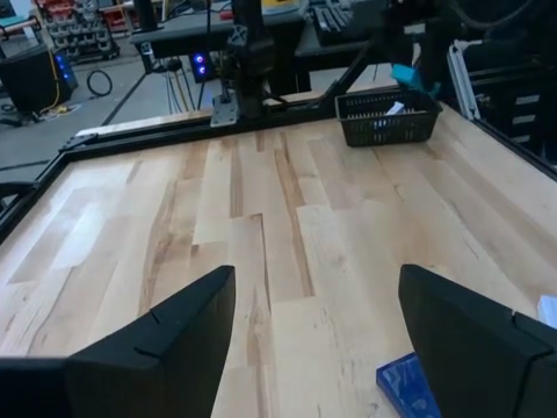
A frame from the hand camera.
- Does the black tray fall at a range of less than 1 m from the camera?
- yes
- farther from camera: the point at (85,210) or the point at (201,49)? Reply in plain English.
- The point at (201,49), by depth.
